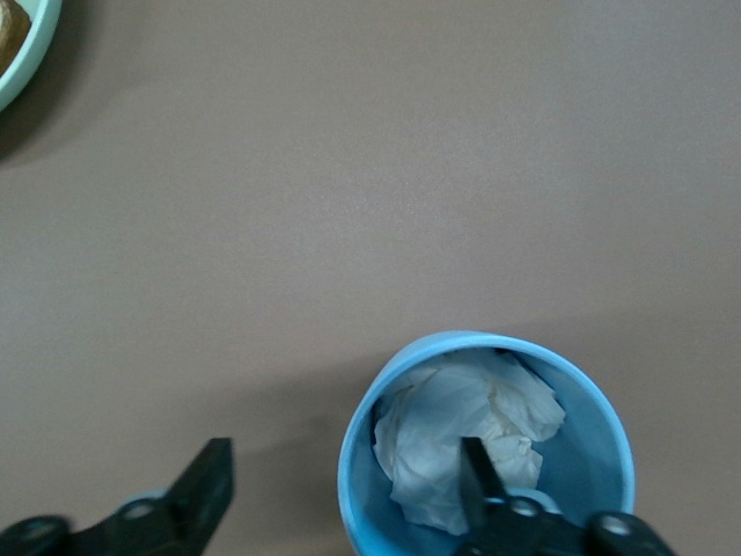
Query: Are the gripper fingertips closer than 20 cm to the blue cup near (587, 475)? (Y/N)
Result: Y.
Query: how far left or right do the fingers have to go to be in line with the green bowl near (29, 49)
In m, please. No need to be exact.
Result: Should be 0.15 m to the left.
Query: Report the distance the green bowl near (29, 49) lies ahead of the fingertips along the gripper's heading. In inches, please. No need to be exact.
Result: About 2 in, forward only.
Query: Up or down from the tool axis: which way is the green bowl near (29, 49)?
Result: Move the gripper up.
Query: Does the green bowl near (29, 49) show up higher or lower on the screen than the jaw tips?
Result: The green bowl near (29, 49) is higher in the image.
